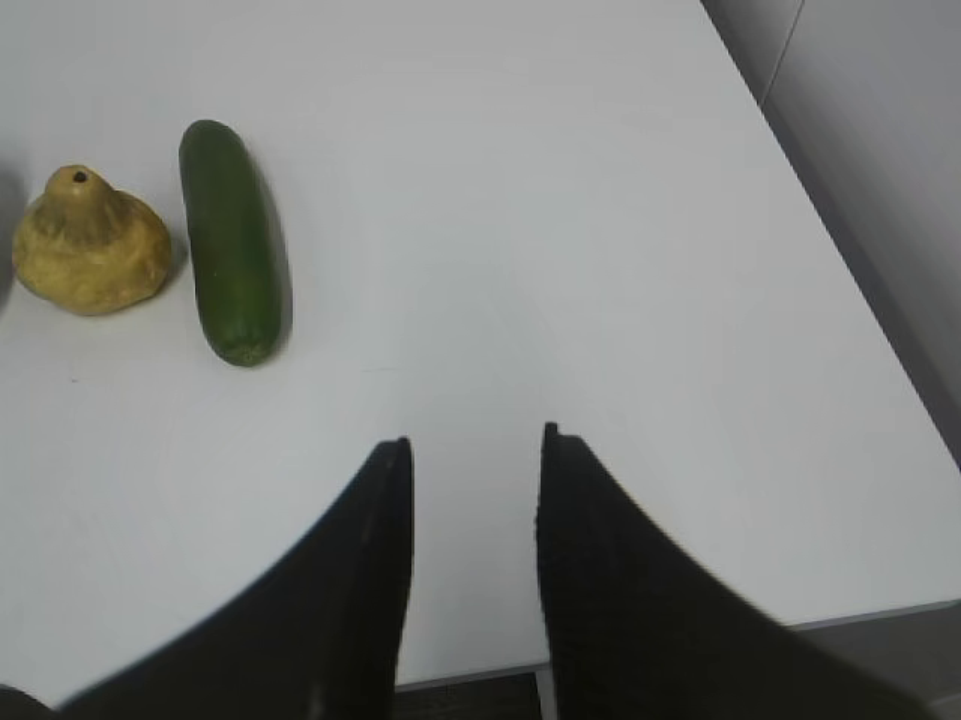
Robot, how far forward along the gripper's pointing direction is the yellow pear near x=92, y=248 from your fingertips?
25 cm in the pointing direction.
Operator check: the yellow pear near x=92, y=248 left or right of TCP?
Left.
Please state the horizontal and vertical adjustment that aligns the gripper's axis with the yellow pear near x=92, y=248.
Move the gripper 18 cm to the left and 4 cm down.
